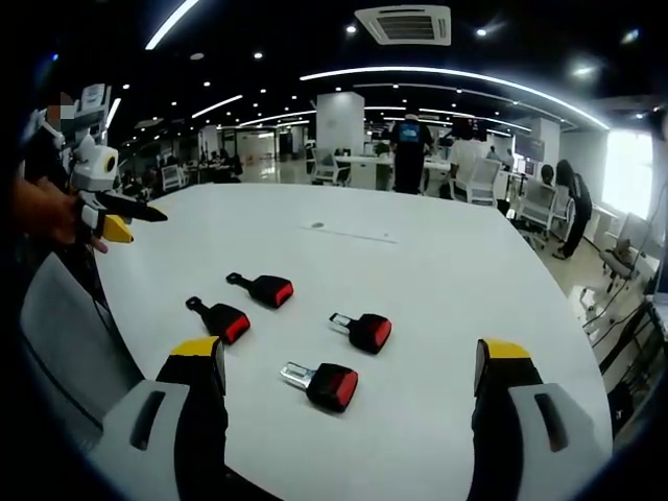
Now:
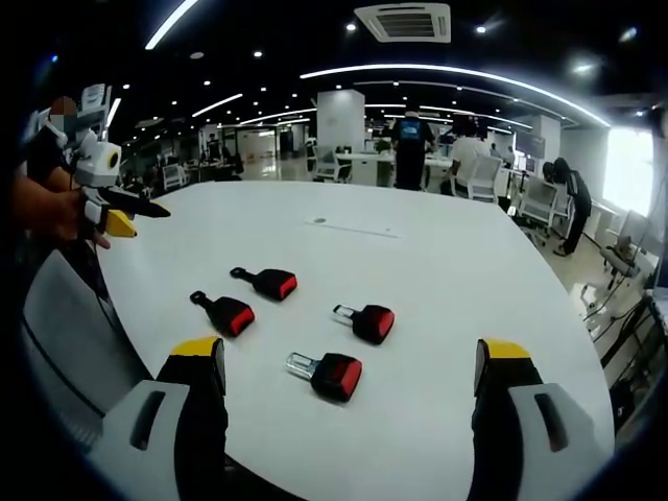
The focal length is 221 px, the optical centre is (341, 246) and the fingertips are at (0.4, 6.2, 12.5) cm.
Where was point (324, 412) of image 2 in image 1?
[319, 422]
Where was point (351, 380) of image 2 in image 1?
[346, 391]
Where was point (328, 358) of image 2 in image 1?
[323, 368]
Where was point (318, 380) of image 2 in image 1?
[313, 391]
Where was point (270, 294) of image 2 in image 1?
[267, 301]
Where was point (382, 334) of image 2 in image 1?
[379, 344]
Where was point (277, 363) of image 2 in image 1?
[272, 372]
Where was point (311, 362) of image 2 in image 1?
[307, 372]
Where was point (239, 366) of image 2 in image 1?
[236, 374]
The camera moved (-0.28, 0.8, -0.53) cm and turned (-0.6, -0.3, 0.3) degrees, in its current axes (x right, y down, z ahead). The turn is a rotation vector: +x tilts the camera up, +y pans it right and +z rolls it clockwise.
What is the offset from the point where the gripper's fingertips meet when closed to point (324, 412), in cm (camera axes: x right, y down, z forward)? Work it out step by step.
Match in image 1: (319, 422)
Lens distortion: too large to triangulate
Depth by eye ≈ 19.3 cm
Right of the camera ≈ -1.9 cm
Down from the camera ≈ 18.5 cm
From the fingertips = (right, down, depth) - fingertips = (-1.9, 18.5, 19.3) - (0.4, 6.2, 12.5) = (-2.3, 12.3, 6.8) cm
Between the fingers? no
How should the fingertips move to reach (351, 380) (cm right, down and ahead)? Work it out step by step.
Match in image 1: (346, 391)
Lens distortion: too large to triangulate
Depth by eye ≈ 20.9 cm
Right of the camera ≈ 1.1 cm
Down from the camera ≈ 14.7 cm
From the fingertips = (right, down, depth) - fingertips = (1.1, 14.7, 20.9) - (0.4, 6.2, 12.5) = (0.7, 8.5, 8.4) cm
Between the fingers? no
